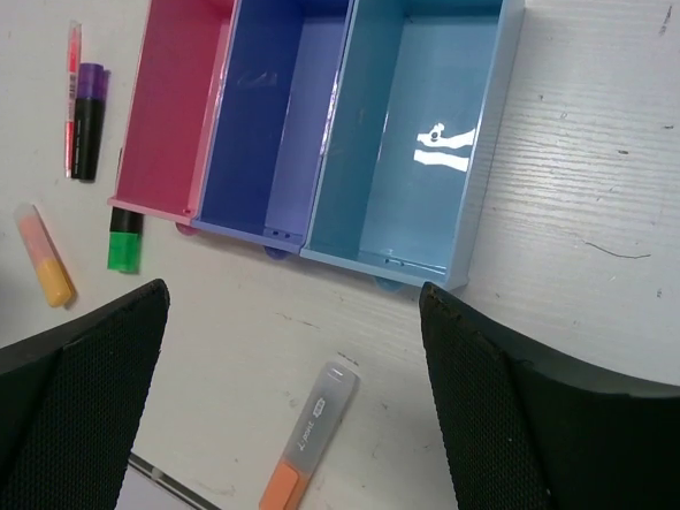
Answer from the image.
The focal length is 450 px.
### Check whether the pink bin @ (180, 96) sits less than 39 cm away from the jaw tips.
yes

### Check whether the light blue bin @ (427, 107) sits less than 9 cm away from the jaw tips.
no

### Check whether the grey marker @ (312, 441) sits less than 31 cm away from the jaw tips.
yes

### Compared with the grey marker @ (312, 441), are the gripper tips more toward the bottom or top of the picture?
top

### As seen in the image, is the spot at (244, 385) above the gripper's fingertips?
no

